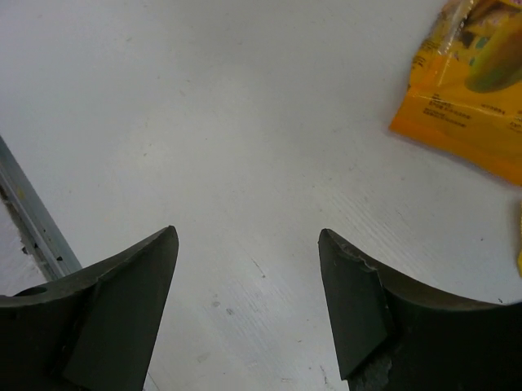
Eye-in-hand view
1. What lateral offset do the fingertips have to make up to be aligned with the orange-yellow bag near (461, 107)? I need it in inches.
Right: 6.0 inches
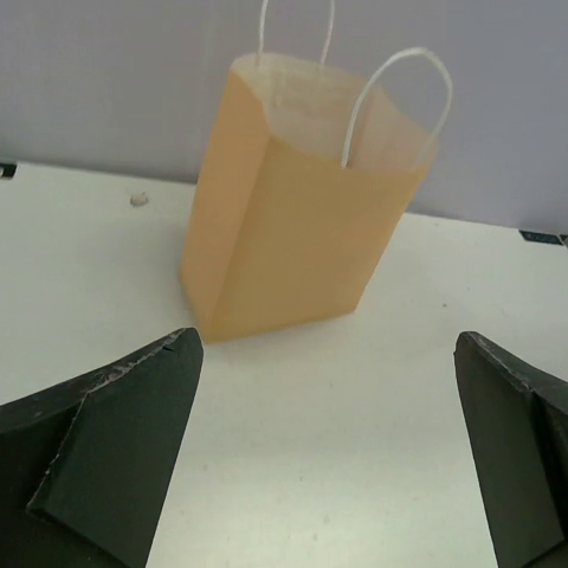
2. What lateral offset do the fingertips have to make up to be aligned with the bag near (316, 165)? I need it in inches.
Left: 0.7 inches
